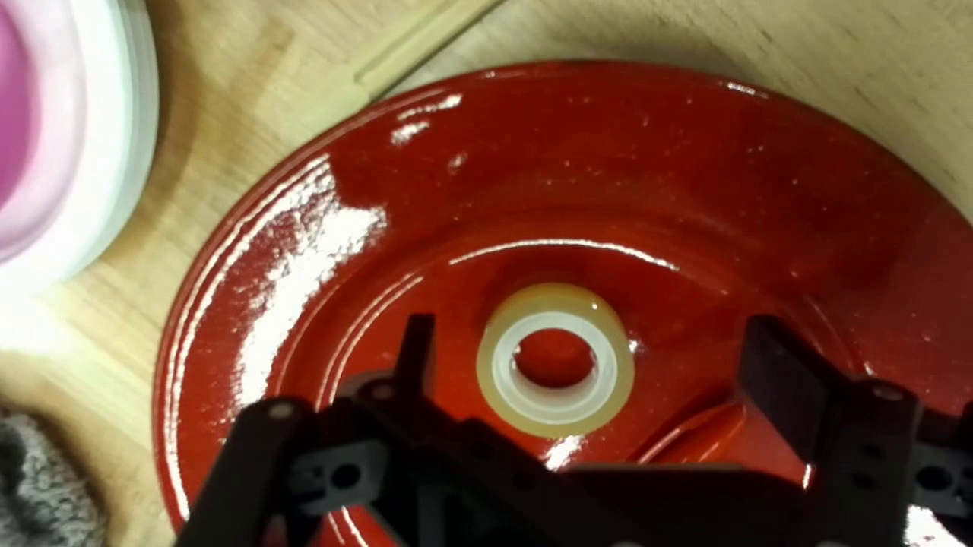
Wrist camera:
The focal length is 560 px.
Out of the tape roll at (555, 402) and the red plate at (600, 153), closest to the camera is the red plate.
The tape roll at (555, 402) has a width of 1.8 inches.
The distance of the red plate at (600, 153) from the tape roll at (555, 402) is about 3.0 inches.
